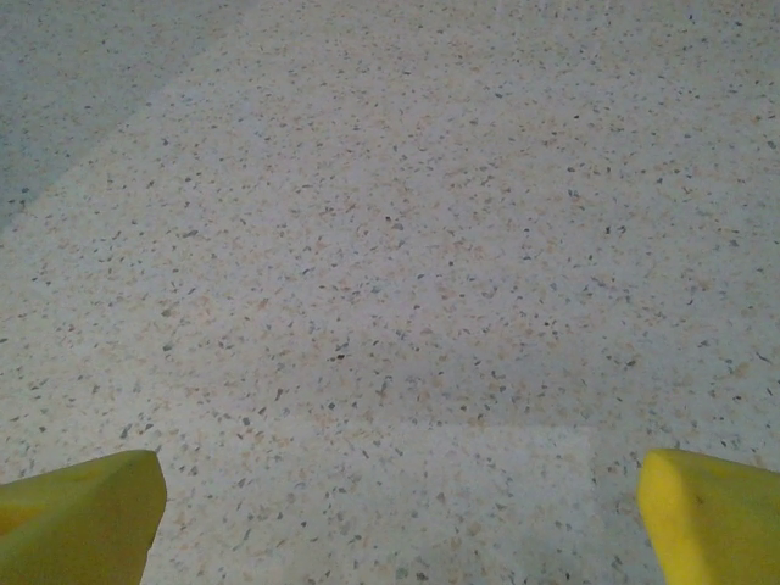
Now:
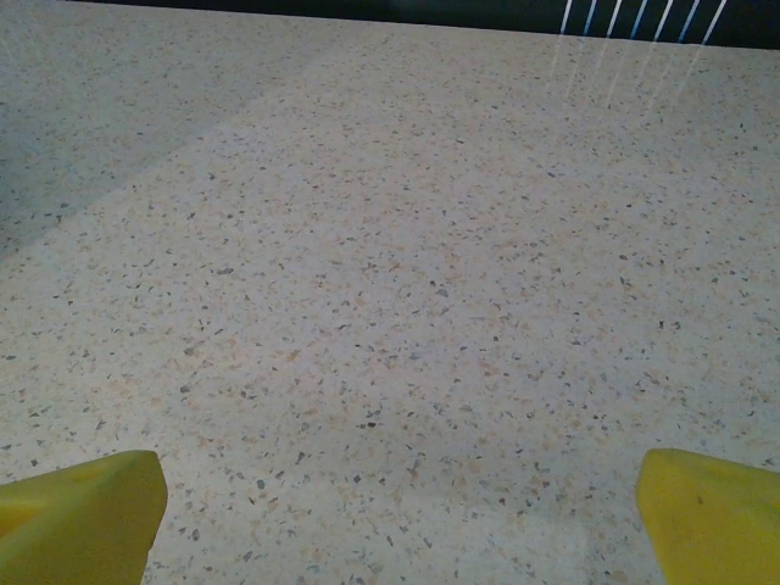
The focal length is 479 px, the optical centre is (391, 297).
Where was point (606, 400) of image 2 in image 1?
[556, 307]
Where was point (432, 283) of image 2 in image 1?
[387, 218]
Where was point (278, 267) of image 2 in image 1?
[240, 223]
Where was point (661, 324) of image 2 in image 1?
[607, 230]
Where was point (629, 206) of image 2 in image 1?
[577, 117]
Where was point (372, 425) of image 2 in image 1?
[341, 357]
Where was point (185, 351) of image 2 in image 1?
[163, 313]
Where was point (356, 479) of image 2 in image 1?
[331, 406]
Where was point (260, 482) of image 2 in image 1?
[245, 419]
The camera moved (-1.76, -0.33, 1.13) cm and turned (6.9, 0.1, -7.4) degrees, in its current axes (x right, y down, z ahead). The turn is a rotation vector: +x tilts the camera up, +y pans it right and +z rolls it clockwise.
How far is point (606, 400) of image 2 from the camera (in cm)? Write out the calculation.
In image 1: (556, 307)
Lens distortion: small
With the camera's turn undone = (556, 307) rotated by (-6.9, -0.1, 7.4) degrees = (551, 386)
Shift in x = 551 - 606 = -55 px
Pixels from centre = 551 - 391 = 160 px
Depth = (focal length × move right - pixels from centre × move ahead) / shift = (479 × (-1.76) - 160 × 1.13) / (-55) = (-843.04 - 180.8) / (-55) = -1023.84 / (-55) = 18.6 cm
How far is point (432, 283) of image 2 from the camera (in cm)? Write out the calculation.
In image 1: (387, 218)
Lens distortion: small
With the camera's turn undone = (387, 218) rotated by (-6.9, -0.1, 7.4) degrees = (393, 276)
Shift in x = 393 - 432 = -39 px
Pixels from centre = 393 - 391 = 2 px
Depth = (focal length × move right - pixels from centre × move ahead) / shift = (479 × (-1.76) - 2 × 1.13) / (-39) = (-843.04 - 2.26) / (-39) = -845.3 / (-39) = 21.7 cm
